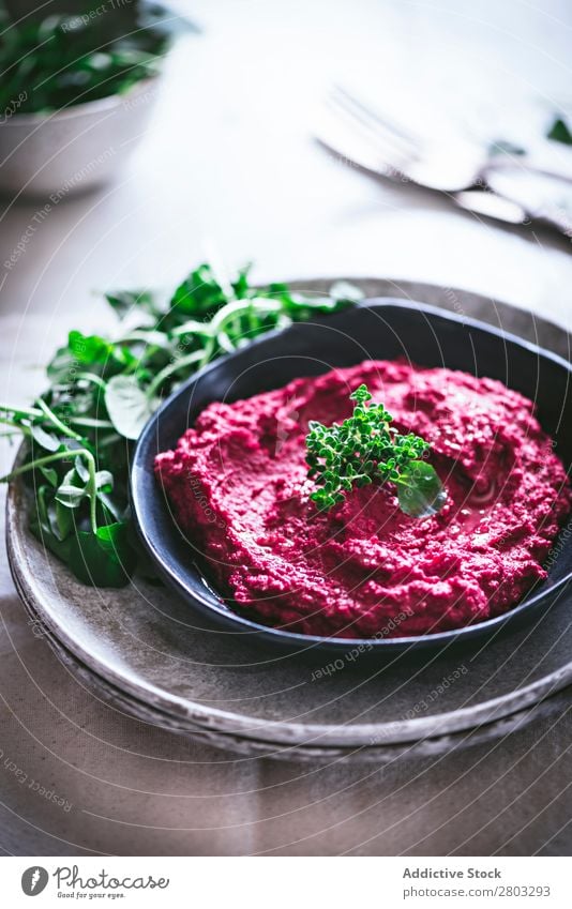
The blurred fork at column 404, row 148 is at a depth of 0.679 m.
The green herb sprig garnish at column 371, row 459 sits 0.469 m from the camera.
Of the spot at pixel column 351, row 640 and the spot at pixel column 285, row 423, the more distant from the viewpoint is the spot at pixel column 285, row 423.
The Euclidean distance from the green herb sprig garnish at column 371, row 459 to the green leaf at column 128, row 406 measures 0.111 m.
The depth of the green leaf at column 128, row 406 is 0.532 m.
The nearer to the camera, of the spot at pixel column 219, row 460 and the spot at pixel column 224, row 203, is the spot at pixel column 219, row 460.
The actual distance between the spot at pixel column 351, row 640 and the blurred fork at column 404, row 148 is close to 0.324 m.
